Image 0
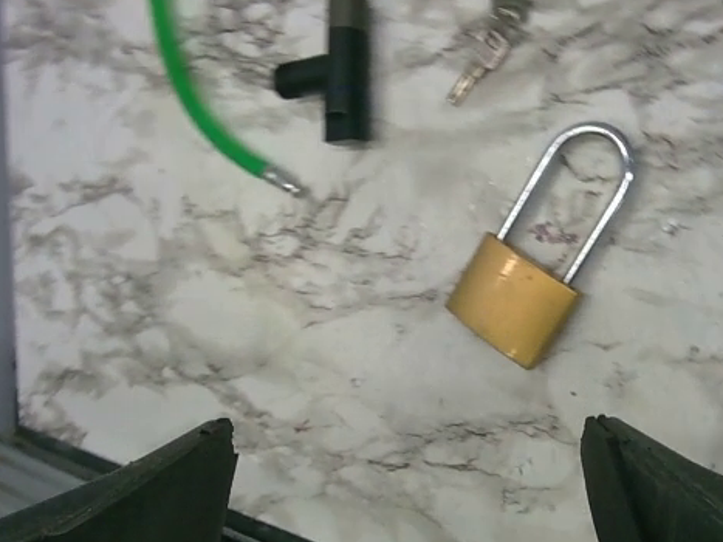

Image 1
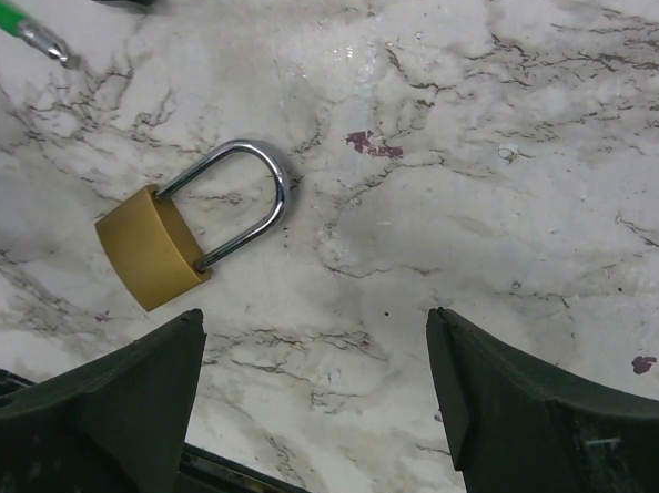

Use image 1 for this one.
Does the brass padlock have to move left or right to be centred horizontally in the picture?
Right
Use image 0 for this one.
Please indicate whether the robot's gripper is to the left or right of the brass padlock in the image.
Left
